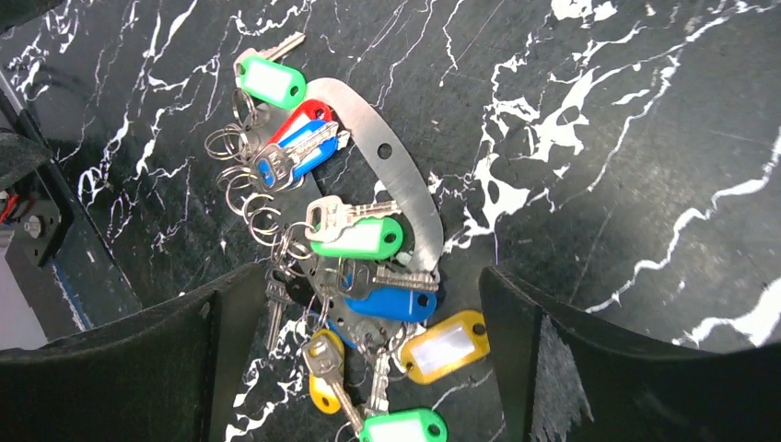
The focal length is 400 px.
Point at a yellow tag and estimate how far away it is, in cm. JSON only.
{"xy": [451, 345], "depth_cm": 18.4}
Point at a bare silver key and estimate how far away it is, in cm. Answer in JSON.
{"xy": [340, 215], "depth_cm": 20.4}
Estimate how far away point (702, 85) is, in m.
0.143
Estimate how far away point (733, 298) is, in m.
0.142
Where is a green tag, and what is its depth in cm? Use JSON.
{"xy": [272, 82], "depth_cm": 22.2}
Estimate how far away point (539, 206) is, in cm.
16.9
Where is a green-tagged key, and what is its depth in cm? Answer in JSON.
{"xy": [369, 239], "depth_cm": 19.4}
